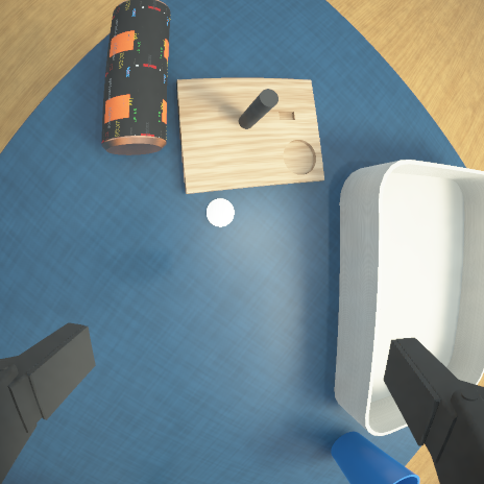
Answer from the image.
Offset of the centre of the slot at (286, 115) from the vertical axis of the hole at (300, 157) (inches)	1.6 inches
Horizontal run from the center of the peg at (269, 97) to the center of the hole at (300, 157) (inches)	2.4 inches
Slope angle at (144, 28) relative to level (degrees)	12 deg
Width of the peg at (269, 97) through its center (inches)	0.6 inches
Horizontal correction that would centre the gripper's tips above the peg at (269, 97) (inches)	5.6 inches
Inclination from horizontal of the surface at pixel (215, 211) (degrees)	0 deg
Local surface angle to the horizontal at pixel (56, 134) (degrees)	0 deg
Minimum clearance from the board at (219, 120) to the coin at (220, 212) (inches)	0.3 inches
